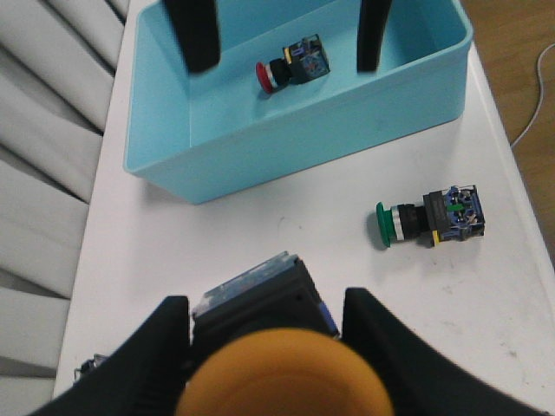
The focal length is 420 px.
Q1. how about the spot at (173, 172), is it farther than 64 cm from the camera
(Y/N)
A1. N

Q2. What is the distance between the camera and the spot at (199, 60)? Use a full sentence.
A2. In camera coordinates, the spot at (199, 60) has a depth of 18.3 cm.

Q3. How far away from the viewer does the spot at (408, 317) sit? Use a full sentence.
A3. The spot at (408, 317) sits 33.2 cm from the camera.

Q4. Of the two, the spot at (84, 86) and the spot at (2, 339), which is closest to the camera? Use a full sentence.
A4. Checking the spot at (84, 86) against the spot at (2, 339), the one with less depth is the spot at (2, 339).

Q5. Does the spot at (375, 160) fall at a range of less than 89 cm from the camera? (Y/N)
A5. Y

